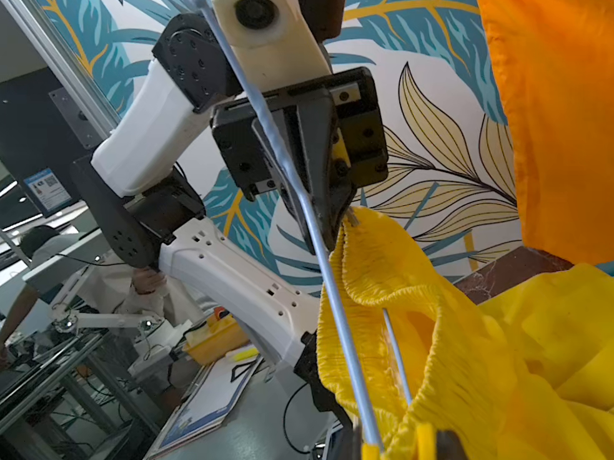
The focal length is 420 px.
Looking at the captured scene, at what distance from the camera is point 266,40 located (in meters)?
0.21

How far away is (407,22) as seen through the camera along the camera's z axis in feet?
2.13

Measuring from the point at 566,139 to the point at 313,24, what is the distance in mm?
332

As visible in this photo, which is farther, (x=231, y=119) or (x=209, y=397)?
(x=209, y=397)

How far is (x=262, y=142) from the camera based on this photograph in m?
0.24

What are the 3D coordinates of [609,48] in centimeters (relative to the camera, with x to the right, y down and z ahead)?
(30.2, -17.0, 36.1)

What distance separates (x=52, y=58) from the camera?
778mm

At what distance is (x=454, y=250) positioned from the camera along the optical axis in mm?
759

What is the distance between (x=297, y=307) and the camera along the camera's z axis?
0.49 m

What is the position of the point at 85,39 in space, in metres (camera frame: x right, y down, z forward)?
(-0.350, -0.294, 0.776)

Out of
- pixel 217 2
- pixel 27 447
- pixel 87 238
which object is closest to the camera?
pixel 217 2

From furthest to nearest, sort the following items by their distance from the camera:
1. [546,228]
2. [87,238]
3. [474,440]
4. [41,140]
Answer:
[87,238] > [41,140] > [546,228] > [474,440]

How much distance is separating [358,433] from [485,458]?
7.9cm

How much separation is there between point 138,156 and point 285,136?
0.27 m

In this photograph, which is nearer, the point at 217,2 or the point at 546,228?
the point at 217,2

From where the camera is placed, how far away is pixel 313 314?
486 mm

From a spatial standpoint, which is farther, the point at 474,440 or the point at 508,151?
the point at 508,151

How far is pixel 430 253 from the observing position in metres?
0.77

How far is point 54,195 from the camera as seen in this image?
92.1cm

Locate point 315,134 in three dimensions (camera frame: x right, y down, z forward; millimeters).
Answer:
(7, -48, 228)

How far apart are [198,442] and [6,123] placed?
631 millimetres

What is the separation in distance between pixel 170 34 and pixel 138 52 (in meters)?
0.47

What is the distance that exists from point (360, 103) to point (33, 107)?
0.83m
